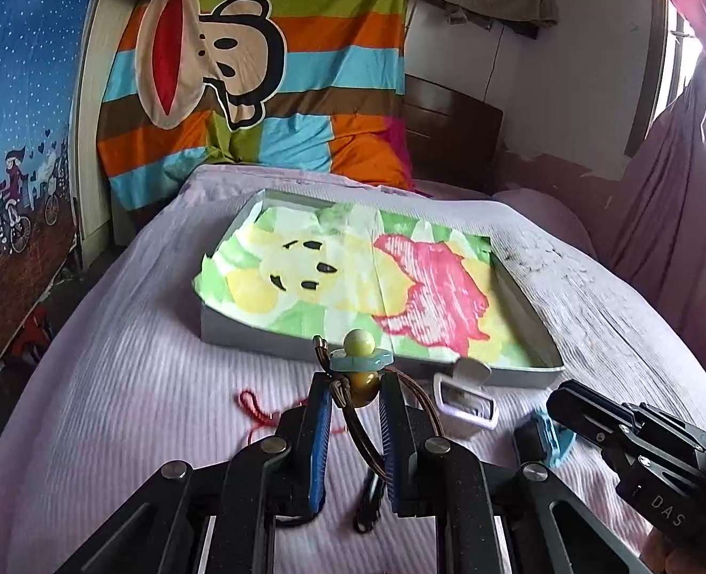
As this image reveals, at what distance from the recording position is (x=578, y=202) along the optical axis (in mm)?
1126

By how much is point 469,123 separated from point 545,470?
1853mm

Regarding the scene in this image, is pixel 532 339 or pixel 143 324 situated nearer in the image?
pixel 143 324

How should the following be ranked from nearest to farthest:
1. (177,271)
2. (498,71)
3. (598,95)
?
(177,271) → (598,95) → (498,71)

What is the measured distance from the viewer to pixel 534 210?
1108mm

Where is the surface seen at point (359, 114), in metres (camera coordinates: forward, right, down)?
(1.262, 0.030, -0.739)

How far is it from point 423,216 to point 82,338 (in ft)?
1.595

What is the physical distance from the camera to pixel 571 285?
1.469ft

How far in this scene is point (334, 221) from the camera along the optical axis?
42.0 cm

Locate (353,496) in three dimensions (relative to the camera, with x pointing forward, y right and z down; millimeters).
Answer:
(165, 0, 124)

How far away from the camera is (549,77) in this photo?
1.236 metres

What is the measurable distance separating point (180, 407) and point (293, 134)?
45.87 inches

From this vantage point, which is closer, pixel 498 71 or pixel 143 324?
pixel 143 324

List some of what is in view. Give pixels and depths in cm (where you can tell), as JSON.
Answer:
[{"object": "cartoon-print cloth", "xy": [366, 281], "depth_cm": 35.6}, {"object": "bed", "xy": [127, 366], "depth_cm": 17.3}, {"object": "beaded bracelet", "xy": [362, 366]}]

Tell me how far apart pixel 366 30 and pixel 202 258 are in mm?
1412

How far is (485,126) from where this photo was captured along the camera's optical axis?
1565mm

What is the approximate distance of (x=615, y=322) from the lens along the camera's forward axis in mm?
378

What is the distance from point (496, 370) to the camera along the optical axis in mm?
254
